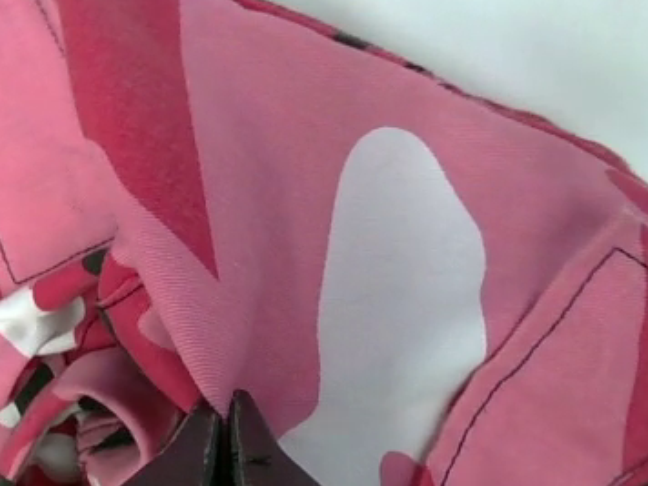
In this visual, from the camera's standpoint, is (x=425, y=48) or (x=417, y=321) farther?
(x=425, y=48)

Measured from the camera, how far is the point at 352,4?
9.66 inches

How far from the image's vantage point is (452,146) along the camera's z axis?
20.3cm

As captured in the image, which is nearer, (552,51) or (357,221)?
(357,221)

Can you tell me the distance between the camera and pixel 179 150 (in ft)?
0.536

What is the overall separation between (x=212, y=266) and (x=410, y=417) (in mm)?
82

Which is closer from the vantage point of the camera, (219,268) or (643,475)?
(219,268)

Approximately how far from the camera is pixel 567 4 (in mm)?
235

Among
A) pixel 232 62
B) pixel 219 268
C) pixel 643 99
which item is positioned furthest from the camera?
pixel 643 99

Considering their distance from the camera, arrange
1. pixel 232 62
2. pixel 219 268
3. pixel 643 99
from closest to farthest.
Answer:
pixel 219 268 < pixel 232 62 < pixel 643 99

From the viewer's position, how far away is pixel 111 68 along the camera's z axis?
167 millimetres

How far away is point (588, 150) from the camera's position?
8.37 inches

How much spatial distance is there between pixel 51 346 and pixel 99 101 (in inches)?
3.07

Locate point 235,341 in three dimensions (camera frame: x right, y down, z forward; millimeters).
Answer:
(-19, 21, 150)

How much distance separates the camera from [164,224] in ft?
0.497

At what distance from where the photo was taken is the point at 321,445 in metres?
0.191

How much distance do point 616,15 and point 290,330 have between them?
142mm

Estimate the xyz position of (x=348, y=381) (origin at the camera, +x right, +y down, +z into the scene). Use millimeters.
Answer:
(6, 38, 194)

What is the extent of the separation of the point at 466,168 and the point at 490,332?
0.046 metres

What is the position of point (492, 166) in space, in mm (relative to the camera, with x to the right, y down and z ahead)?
(45, -20, 203)

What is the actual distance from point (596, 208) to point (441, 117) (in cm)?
4.8

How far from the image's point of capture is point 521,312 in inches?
8.07

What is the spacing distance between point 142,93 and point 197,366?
67 mm
